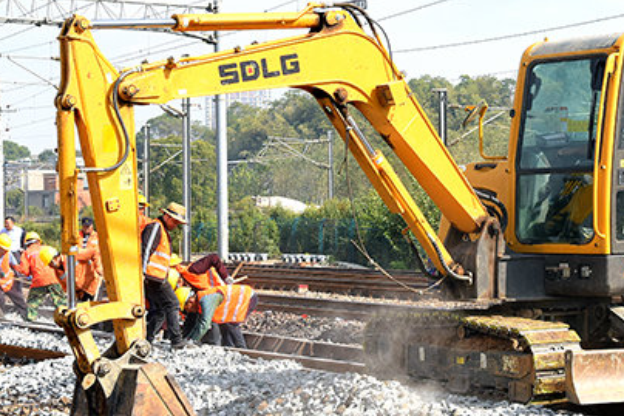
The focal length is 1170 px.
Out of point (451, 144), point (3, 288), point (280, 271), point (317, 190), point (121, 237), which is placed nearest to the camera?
point (121, 237)

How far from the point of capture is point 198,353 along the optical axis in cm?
1371

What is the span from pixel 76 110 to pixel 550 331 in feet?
14.5

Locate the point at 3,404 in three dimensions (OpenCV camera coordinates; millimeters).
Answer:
(-3126, 1991, 11849)

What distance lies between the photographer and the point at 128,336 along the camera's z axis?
7810 millimetres

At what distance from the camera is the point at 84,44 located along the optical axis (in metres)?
7.91

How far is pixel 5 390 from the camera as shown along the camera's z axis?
12.5m

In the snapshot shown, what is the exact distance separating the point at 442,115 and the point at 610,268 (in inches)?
728

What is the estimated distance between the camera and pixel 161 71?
8293mm

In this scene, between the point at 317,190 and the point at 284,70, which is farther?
the point at 317,190

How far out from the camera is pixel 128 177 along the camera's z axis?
8026mm

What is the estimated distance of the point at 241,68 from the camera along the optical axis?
346 inches

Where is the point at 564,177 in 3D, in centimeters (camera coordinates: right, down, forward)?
(227, -28, 1048)

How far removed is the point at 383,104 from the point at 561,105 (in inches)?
69.7

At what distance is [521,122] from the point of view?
10.8 meters

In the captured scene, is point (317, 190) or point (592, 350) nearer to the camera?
point (592, 350)

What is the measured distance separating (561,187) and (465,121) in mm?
1080

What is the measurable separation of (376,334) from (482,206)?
1724mm

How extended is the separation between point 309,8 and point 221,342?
6.84 m

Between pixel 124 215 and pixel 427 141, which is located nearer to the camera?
pixel 124 215

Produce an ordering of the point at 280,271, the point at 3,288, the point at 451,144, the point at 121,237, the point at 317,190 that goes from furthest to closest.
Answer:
the point at 317,190
the point at 280,271
the point at 3,288
the point at 451,144
the point at 121,237

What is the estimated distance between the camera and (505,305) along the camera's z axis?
35.5ft

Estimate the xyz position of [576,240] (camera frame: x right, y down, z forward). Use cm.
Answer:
(237, 29, 1040)
